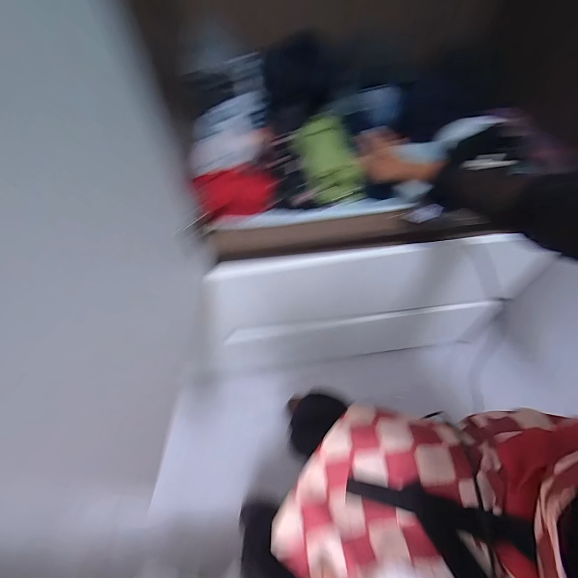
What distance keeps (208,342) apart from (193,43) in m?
0.78

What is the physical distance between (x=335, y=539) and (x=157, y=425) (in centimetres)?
65.9

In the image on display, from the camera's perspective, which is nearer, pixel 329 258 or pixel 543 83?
pixel 329 258

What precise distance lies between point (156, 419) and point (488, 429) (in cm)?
81.4

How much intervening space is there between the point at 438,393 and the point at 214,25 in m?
1.10

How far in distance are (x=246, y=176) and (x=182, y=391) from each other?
2.191ft

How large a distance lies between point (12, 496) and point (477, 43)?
144.9 centimetres

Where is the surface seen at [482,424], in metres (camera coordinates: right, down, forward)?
(0.290, 0.203, 0.447)

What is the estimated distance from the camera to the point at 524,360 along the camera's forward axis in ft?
2.62

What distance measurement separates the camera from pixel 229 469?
888 millimetres

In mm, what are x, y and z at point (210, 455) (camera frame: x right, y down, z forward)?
(-232, 493, 887)

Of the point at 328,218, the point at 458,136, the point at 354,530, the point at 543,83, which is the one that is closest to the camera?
the point at 354,530

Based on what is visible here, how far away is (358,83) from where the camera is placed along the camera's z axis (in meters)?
0.67

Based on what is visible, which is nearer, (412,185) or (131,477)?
(412,185)

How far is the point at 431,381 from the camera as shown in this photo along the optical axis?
914mm

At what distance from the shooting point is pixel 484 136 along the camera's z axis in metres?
0.63

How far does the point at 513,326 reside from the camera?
2.586 ft

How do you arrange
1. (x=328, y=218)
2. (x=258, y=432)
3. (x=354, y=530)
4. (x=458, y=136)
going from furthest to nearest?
1. (x=258, y=432)
2. (x=458, y=136)
3. (x=328, y=218)
4. (x=354, y=530)

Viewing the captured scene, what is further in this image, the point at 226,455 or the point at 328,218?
the point at 226,455

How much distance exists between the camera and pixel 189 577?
501 mm

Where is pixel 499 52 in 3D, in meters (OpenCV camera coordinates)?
(0.451, -0.505, 0.639)

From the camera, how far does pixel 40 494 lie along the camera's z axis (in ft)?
2.19

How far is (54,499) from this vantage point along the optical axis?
675mm
